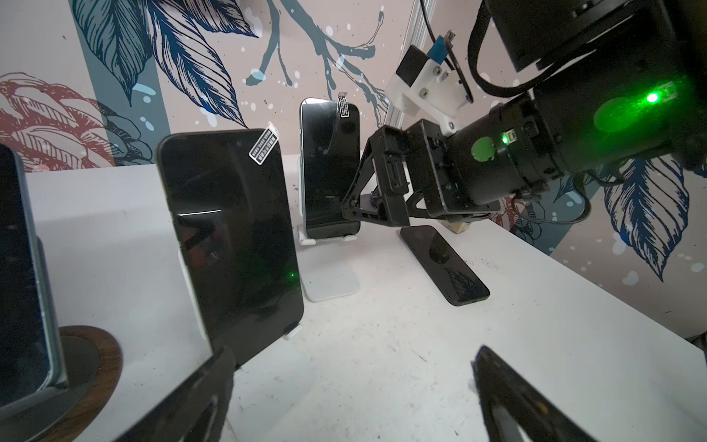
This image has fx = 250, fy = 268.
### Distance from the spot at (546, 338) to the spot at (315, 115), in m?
Looks like 0.373 metres.

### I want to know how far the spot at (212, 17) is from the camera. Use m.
0.424 metres or so.

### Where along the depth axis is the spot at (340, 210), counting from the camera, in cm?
That's 29.5 centimetres.

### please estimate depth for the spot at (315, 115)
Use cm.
27.0 centimetres, roughly.

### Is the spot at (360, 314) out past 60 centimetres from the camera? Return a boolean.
False

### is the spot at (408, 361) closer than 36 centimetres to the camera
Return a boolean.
True

